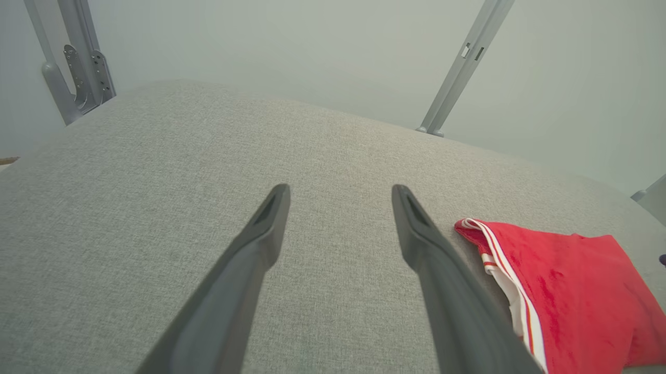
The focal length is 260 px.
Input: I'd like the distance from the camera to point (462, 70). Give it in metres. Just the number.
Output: 0.699
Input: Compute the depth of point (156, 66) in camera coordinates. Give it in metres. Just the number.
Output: 0.706
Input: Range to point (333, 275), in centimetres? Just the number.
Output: 21.8
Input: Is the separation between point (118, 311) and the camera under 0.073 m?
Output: no
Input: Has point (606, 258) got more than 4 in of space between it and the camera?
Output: yes
